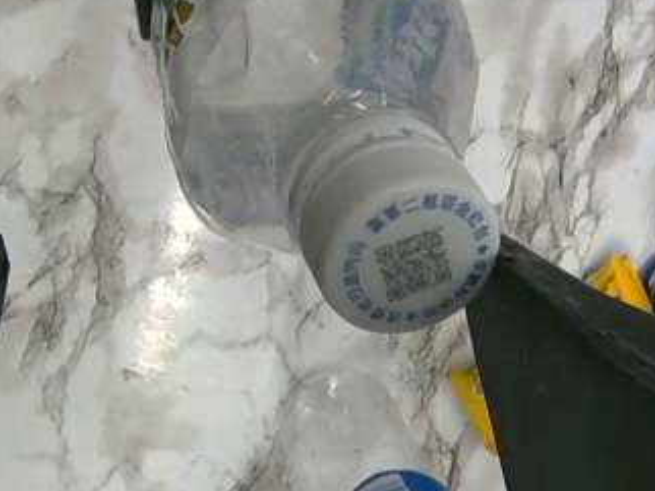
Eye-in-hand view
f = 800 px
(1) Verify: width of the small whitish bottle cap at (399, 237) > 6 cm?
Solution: No
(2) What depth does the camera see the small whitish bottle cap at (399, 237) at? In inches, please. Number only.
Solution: 4.7
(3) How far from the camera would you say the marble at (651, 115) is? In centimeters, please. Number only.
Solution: 42.9
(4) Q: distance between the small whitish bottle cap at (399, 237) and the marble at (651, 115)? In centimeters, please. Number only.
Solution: 36.4
